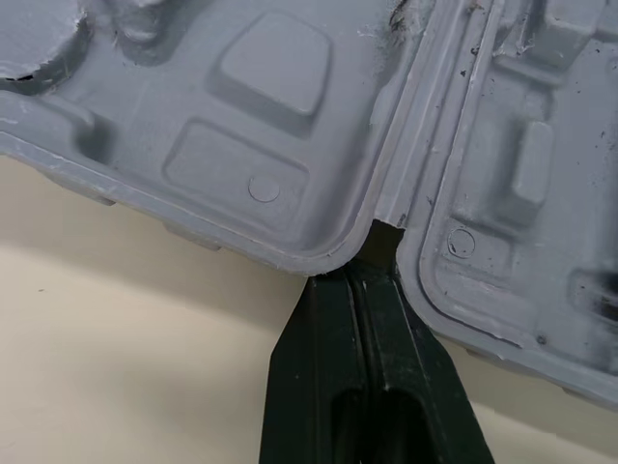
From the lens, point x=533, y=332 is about 8.8 cm away.
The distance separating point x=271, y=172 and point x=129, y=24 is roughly 5.0 cm.
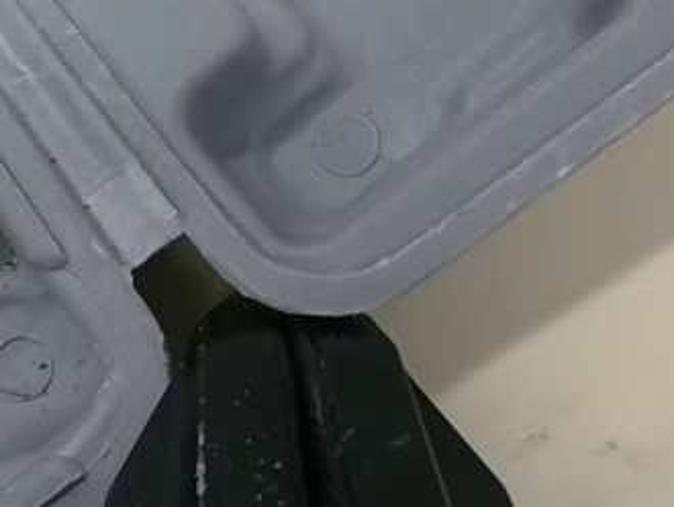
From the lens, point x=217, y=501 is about 6.0 cm away.
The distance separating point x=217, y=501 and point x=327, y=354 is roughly 2.0 cm.
